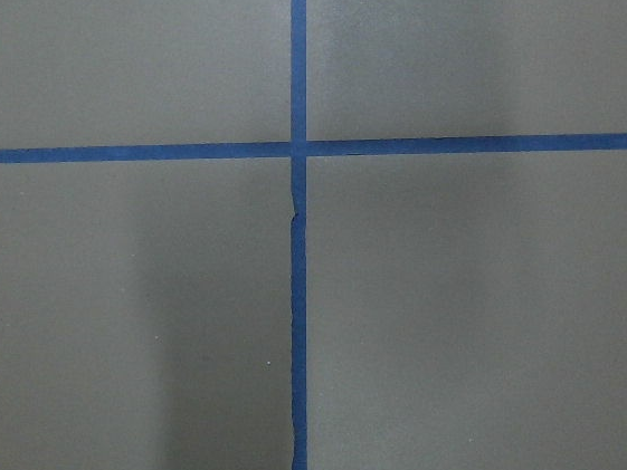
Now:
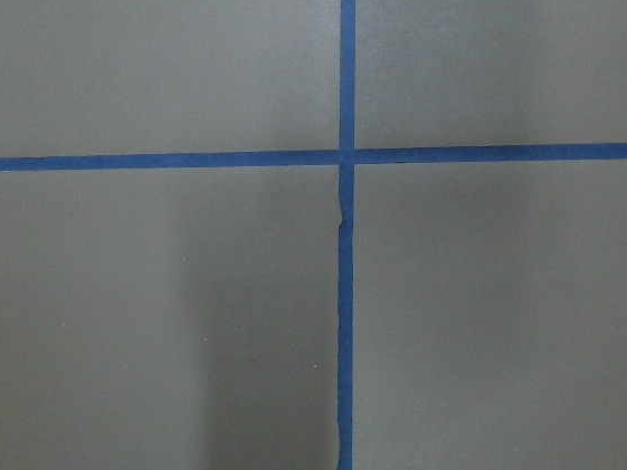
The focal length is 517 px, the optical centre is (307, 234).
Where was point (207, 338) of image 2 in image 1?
[158, 337]
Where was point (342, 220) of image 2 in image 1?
[295, 213]
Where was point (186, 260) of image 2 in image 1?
[135, 256]
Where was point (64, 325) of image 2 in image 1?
[8, 325]
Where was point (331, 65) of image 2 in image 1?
[282, 55]
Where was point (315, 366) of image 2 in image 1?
[269, 363]
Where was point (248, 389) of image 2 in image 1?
[201, 387]
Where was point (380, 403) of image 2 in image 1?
[335, 398]
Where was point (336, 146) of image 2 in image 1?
[288, 138]
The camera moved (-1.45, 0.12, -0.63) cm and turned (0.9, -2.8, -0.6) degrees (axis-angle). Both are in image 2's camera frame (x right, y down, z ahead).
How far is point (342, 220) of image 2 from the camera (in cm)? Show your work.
In image 1: (295, 213)
Lens distortion: small
With the camera's turn undone = (295, 213) rotated by (-0.9, 2.8, 0.6) degrees = (320, 221)
Parallax in x = 320 - 342 = -22 px
Pixels from centre = 320 - 307 = 13 px
Depth = (focal length * move right - pixels from centre * move ahead) / parallax = (517 * (-1.45) - 13 * (-0.63)) / (-22) = (-749.65 - (-8.19)) / (-22) = -741.46 / (-22) = 33.7 cm
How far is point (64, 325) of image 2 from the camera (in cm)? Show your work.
In image 1: (8, 325)
Lens distortion: small
With the camera's turn undone = (8, 325) rotated by (-0.9, 2.8, 0.6) degrees = (39, 328)
Parallax in x = 39 - 64 = -25 px
Pixels from centre = 39 - 307 = -268 px
Depth = (focal length * move right - pixels from centre * move ahead) / parallax = (517 * (-1.45) - (-268) * (-0.63)) / (-25) = (-749.65 - 168.84) / (-25) = -918.49 / (-25) = 36.7 cm
